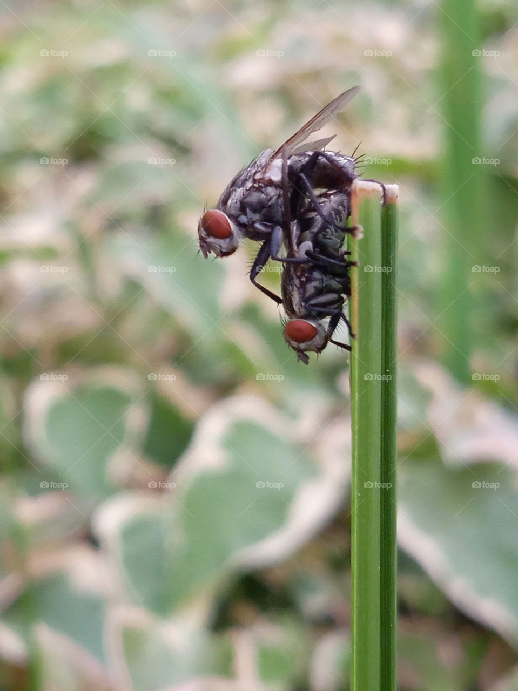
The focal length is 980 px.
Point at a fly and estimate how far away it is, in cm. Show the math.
Position in the image: (276, 192)
Edge pixels: (206, 256), (357, 86)
Apparent span = √((357 − 206)² + (256 − 86)²) = 227 px
Actual span ≈ 1.2 cm
Distance from the camera = focal length × actual span / apparent span = 980 × 1.2 / 227 = 5.2 cm
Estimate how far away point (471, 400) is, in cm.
7.0
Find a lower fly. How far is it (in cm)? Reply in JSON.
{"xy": [317, 276], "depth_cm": 4.4}
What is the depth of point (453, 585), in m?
0.059
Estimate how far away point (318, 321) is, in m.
0.044
